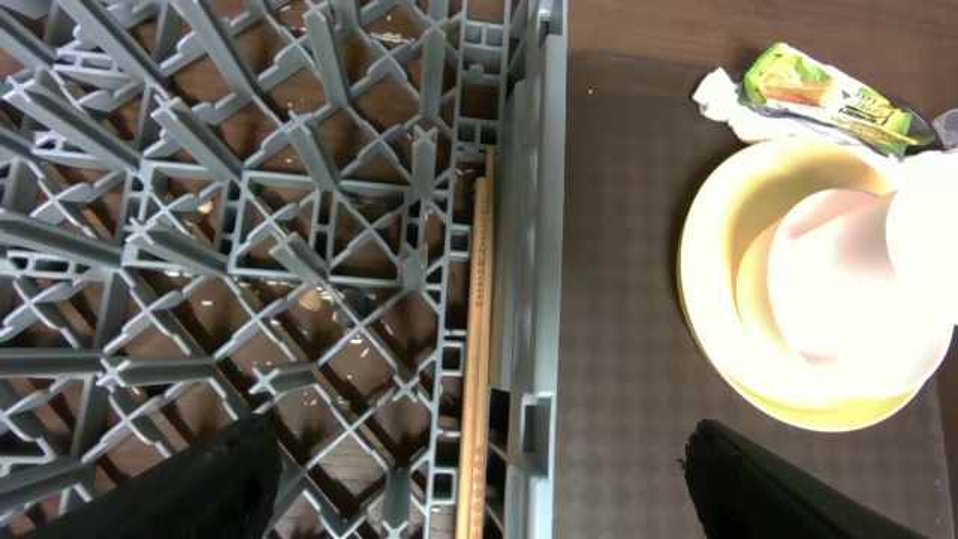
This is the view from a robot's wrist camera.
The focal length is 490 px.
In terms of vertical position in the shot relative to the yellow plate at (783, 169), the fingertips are further down.
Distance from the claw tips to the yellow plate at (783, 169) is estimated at 0.321 m.
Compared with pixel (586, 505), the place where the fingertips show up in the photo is higher.
